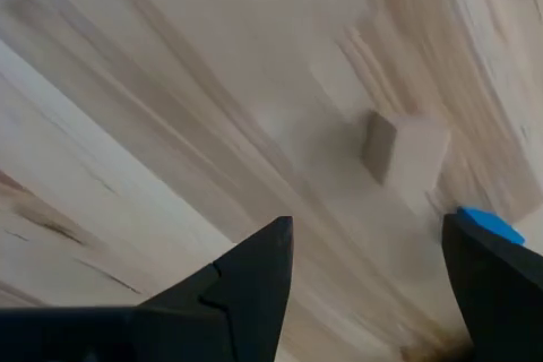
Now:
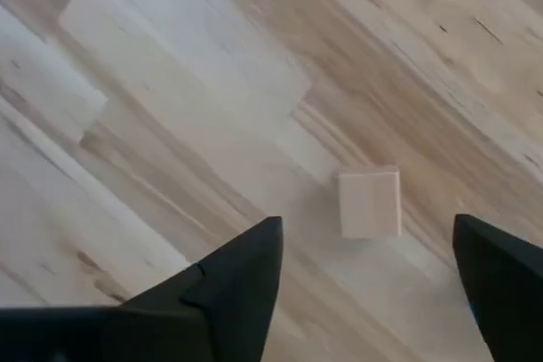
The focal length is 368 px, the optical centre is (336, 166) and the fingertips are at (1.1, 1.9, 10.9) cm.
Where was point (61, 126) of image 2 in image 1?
out of view
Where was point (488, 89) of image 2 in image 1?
[516, 64]
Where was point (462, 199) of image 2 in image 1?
[464, 156]
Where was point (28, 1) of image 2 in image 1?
out of view
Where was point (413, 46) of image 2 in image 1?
[475, 3]
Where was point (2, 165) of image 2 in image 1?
out of view
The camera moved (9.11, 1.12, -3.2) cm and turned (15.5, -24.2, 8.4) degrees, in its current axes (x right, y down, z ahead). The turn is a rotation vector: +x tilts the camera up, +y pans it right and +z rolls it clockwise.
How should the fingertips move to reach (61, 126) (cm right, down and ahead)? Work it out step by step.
Match in image 1: out of view, so can't triangulate
Depth by eye ≈ 21.6 cm
Right of the camera ≈ -16.4 cm
Down from the camera ≈ -2.4 cm
Offset = (right, down, depth) - fingertips = (-16.4, -2.4, 21.6) - (1.1, 1.9, 10.9) = (-17.5, -4.3, 10.7) cm
Between the fingers? no
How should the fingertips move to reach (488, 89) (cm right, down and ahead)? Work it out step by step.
Match in image 1: (516, 64)
Lens distortion: small
With the camera's turn undone = (516, 64) rotated by (-15.5, 24.2, -8.4) degrees = (738, 103)
Shift in x = 738 - 488 = 250 px
Pixels from centre = 738 - 336 = 402 px
Depth = (focal length · move right - pixels from centre · move ahead) / shift = (368 · 9.11 - 402 · (-3.2)) / 250 = (3352.48 - (-1286.4)) / 250 = 4638.88 / 250 = 18.6 cm
Right of the camera = (x - centre x) · depth / focal length = (488 - 336) · 18.6 / 368 = 7.7 cm
Down from the camera = (y - centre y) · depth / focal length = (89 - 166) · 18.6 / 368 = -3.9 cm
Offset = (right, down, depth) - fingertips = (7.7, -3.9, 18.6) - (1.1, 1.9, 10.9) = (6.6, -5.8, 7.7) cm
Between the fingers? no
